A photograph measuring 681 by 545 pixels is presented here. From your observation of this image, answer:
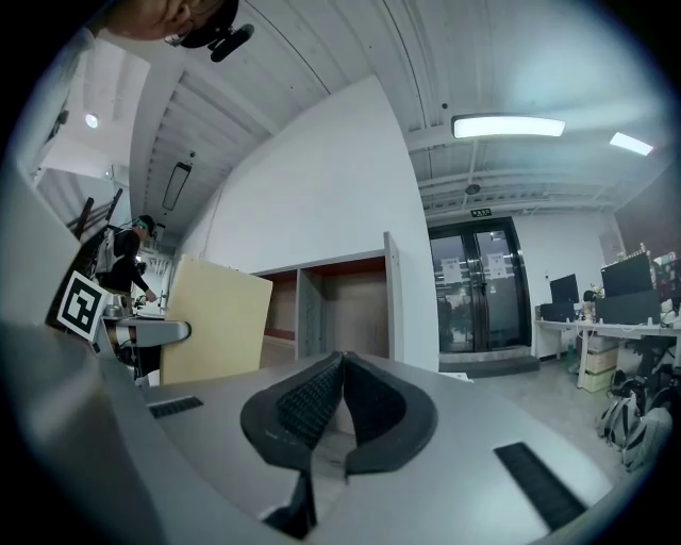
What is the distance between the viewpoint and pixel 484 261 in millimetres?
2364

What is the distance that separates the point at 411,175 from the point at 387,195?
0.11 meters

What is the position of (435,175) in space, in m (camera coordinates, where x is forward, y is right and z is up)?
(1.830, 1.267, 1.352)

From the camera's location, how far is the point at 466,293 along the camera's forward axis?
2.43 m

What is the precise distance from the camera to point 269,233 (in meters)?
0.80

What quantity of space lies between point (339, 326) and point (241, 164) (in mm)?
2136

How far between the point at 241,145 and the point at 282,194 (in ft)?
4.70

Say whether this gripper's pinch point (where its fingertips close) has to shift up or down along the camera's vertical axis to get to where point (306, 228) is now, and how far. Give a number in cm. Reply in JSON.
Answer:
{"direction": "up", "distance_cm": 24.6}

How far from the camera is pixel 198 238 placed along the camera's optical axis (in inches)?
68.71

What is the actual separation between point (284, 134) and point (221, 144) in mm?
962

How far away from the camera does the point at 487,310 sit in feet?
7.25

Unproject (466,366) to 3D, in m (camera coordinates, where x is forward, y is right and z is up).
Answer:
(2.100, 2.087, -1.587)

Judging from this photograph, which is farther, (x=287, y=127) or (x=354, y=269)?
(x=287, y=127)

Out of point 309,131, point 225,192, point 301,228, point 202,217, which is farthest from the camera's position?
point 202,217

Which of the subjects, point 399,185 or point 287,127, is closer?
point 399,185

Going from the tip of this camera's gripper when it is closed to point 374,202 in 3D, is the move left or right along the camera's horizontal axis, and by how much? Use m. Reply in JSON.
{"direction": "right", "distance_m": 0.114}

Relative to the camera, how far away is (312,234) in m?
0.64

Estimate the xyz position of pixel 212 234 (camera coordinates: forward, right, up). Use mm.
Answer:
(1383, -1373, 404)

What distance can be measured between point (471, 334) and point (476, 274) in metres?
1.08

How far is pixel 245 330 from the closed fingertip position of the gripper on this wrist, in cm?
22.6

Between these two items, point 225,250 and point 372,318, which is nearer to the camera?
point 372,318

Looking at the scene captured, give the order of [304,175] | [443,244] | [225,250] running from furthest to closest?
[443,244], [225,250], [304,175]

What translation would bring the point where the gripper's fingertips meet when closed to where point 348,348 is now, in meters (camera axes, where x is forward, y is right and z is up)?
(0.366, 0.022, -0.181)

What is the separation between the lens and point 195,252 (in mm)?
1691

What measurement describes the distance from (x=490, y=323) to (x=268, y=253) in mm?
3373

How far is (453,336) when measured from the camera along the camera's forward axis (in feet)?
7.88

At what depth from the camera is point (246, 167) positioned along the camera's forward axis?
133.5 centimetres
